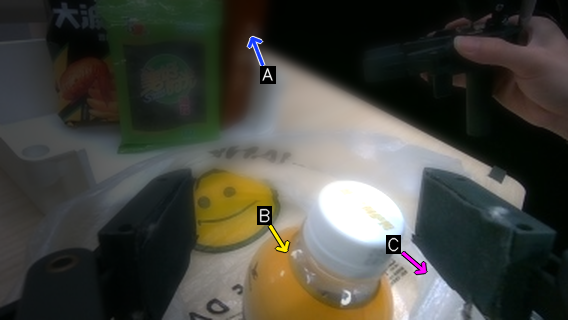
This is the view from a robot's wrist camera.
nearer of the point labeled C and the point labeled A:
The point labeled C
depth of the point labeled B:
12.3 cm
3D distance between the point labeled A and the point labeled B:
31.2 cm
